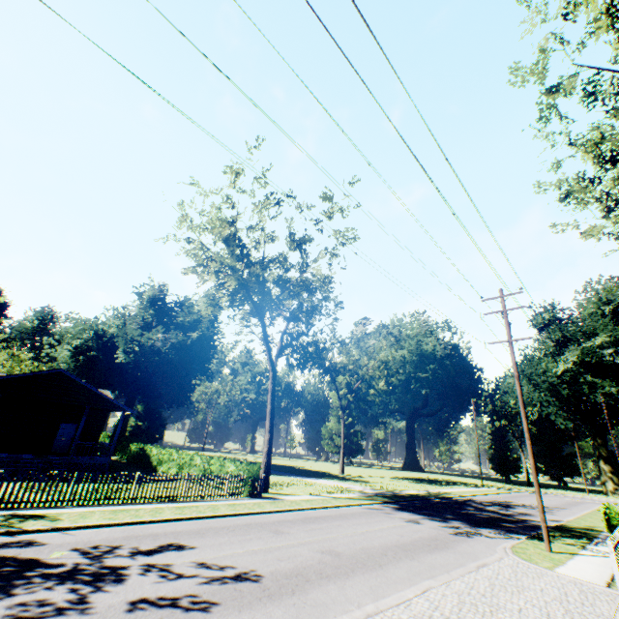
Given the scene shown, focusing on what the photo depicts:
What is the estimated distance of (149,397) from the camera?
128 ft

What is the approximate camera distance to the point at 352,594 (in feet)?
24.0

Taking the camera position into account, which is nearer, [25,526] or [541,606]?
[541,606]

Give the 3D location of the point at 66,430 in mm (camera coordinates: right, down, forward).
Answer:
(-20189, 10074, 25688)

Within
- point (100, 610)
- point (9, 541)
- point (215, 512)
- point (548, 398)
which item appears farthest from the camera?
point (548, 398)

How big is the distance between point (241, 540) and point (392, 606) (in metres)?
5.75

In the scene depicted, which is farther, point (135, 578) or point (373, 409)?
point (373, 409)

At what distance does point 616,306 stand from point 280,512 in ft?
202

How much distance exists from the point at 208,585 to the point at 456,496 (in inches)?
1160

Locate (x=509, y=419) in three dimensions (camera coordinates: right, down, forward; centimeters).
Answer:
(4041, 2221, 6262)

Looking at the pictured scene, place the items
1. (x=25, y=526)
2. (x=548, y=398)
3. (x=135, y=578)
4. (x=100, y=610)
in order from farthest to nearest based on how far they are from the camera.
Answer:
(x=548, y=398) > (x=25, y=526) > (x=135, y=578) > (x=100, y=610)

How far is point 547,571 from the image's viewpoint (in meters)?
10.1

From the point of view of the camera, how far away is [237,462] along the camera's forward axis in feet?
64.6

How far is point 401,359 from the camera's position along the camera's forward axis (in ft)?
211

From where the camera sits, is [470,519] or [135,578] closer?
[135,578]

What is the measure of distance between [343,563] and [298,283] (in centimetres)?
1693

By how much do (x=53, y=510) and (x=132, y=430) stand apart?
40548mm

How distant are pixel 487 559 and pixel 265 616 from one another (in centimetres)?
917

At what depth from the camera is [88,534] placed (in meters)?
9.85

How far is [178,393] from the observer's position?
3947 centimetres

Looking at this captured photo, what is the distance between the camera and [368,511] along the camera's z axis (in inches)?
713

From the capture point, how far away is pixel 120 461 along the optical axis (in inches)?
1283

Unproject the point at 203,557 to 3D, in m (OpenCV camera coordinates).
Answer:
(-3.00, 7.03, 8.77)
